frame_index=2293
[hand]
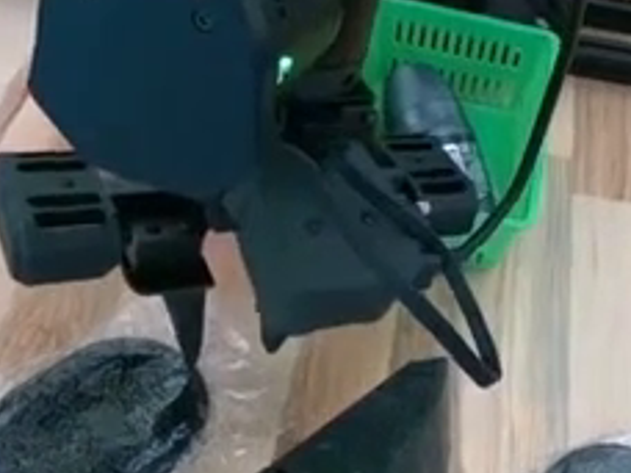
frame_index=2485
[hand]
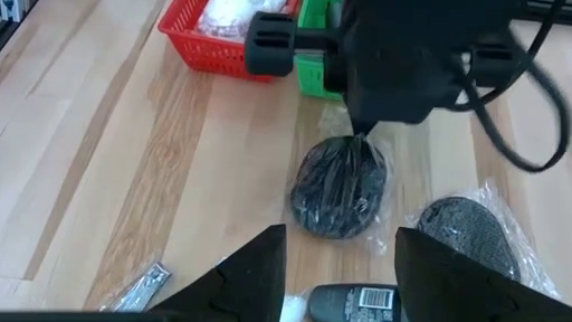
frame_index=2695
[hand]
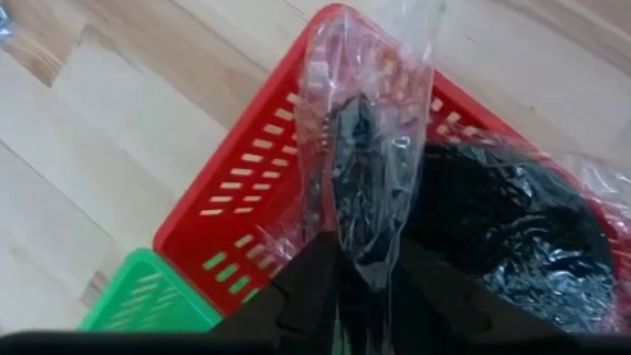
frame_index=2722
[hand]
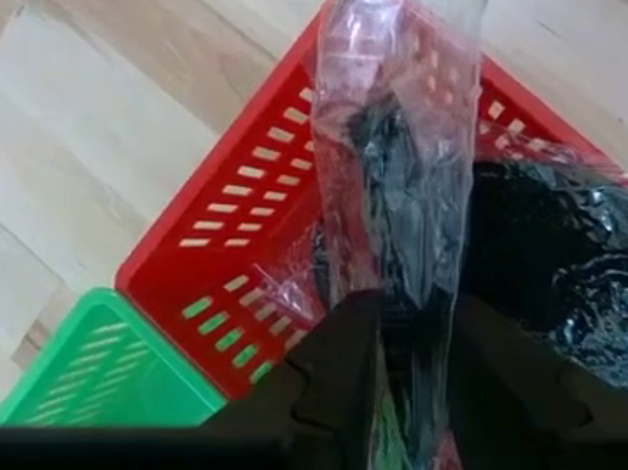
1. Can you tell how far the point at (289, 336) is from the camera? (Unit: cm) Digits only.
20.0
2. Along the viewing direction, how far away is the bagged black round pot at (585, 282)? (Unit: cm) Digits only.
13.5
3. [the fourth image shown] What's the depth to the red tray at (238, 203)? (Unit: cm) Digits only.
17.2
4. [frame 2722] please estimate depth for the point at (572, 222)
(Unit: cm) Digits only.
13.4
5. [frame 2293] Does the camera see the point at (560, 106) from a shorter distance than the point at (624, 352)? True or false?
false
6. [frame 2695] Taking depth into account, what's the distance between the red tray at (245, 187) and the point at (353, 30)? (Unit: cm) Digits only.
7.8
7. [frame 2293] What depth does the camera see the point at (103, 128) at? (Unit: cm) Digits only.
23.6
